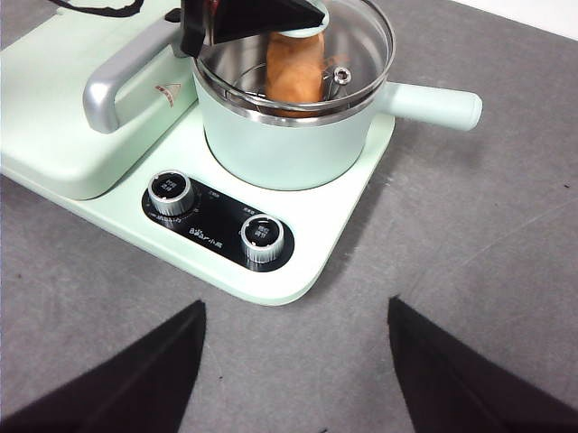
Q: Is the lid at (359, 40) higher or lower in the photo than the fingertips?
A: higher
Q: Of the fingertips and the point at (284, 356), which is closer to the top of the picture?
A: the fingertips
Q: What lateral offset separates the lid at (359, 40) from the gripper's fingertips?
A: right by 5.3 centimetres
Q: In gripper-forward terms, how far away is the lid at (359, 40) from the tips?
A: approximately 26.7 centimetres
